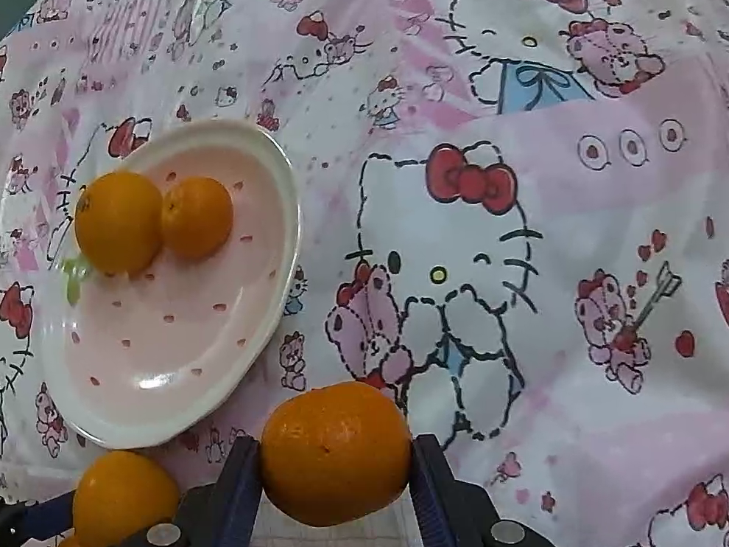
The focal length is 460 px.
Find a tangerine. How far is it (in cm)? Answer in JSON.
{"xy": [335, 452], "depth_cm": 10.9}
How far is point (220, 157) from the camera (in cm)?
25.3
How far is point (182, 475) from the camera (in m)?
0.22
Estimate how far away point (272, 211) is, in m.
0.23
